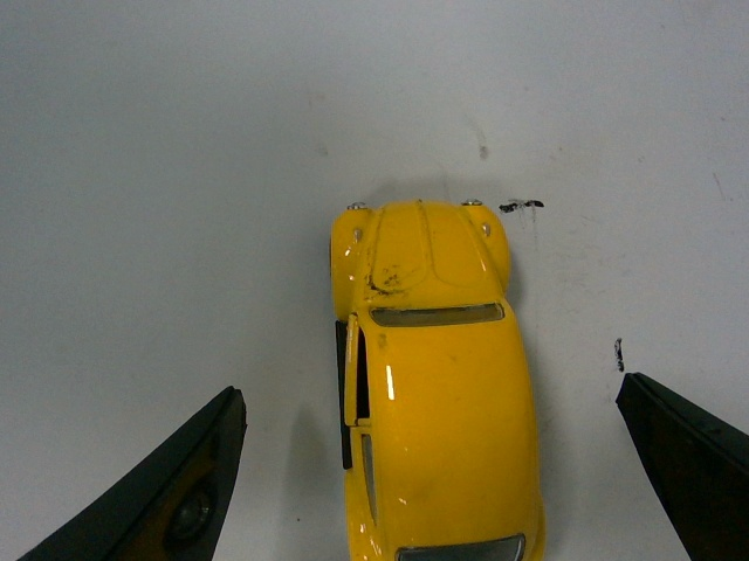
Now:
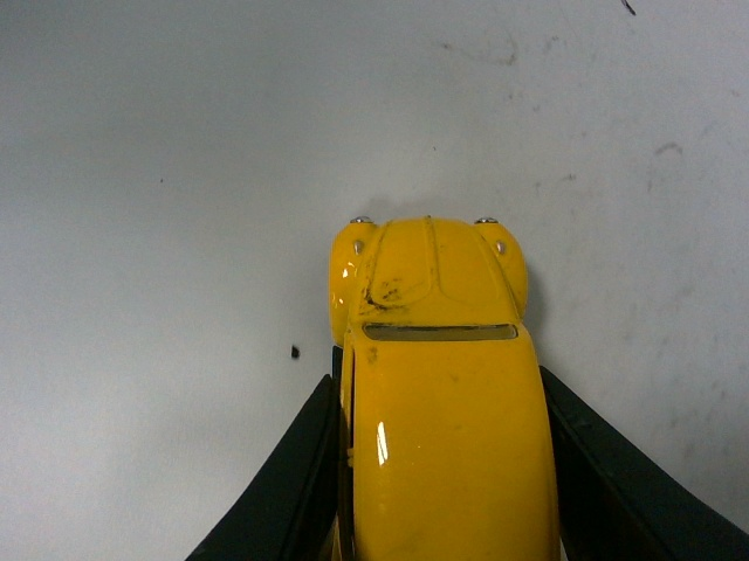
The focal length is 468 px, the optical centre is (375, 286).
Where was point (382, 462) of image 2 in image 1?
moved
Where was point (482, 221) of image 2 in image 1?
moved
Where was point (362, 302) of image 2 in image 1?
moved
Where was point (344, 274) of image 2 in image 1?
moved
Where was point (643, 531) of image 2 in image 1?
on the gripper
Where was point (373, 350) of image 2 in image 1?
moved
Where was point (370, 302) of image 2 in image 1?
moved
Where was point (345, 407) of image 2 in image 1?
on the gripper
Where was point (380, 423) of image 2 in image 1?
moved
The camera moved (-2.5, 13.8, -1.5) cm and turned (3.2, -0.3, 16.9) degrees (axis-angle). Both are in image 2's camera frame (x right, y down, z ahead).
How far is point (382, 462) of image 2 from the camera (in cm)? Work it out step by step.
Match in image 1: it moved, so can't triangulate
Depth ≈ 7.4 cm
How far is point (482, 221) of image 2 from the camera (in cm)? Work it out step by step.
Match in image 1: it moved, so can't triangulate
Depth ≈ 11.1 cm
